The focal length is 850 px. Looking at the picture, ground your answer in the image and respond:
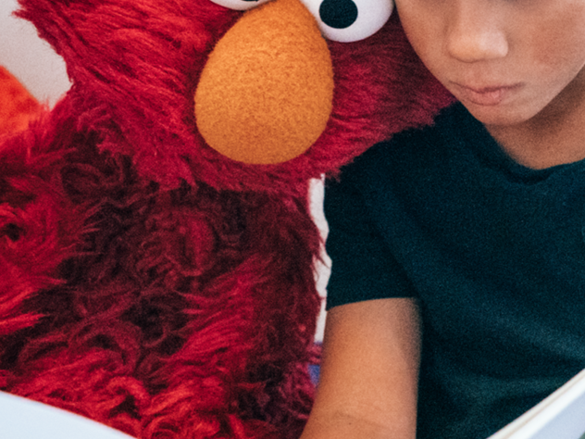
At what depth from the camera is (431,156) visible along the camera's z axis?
2.16ft

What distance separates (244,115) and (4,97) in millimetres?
626

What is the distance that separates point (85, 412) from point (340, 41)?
318 millimetres

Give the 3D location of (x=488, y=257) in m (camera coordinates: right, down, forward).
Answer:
(0.15, 0.03, 0.64)

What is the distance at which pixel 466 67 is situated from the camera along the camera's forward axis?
20.1 inches

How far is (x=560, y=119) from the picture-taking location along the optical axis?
2.03 ft

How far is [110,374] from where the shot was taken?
64 cm

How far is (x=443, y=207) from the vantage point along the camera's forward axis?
2.14 ft

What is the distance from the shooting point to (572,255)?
609 millimetres

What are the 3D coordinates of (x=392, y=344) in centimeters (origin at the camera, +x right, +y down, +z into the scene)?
(8, 10, 67)

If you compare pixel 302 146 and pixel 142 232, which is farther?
pixel 142 232

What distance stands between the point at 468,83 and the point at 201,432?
31cm

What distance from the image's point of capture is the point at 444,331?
67 centimetres

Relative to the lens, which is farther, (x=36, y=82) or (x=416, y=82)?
(x=36, y=82)

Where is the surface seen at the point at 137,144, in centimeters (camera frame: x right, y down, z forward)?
(-10, -5, 56)

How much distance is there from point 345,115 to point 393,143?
14 centimetres

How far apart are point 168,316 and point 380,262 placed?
0.57ft

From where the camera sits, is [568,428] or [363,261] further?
[363,261]

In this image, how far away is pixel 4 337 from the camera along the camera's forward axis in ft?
2.13

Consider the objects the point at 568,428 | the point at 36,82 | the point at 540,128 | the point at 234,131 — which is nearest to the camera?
the point at 568,428

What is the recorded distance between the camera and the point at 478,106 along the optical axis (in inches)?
21.2

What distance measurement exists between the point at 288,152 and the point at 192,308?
192 mm

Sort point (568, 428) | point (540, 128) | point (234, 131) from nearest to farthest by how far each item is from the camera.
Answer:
point (568, 428), point (234, 131), point (540, 128)
